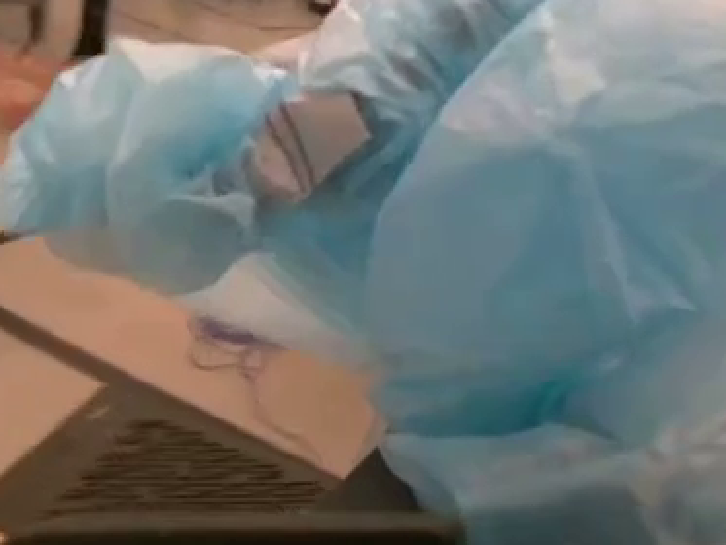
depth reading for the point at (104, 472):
71.9 cm
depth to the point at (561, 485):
6.2 cm
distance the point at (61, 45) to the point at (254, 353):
260.9 cm
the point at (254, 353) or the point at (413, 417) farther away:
The point at (254, 353)
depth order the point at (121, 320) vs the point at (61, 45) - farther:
The point at (61, 45)
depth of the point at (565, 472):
6.4 cm
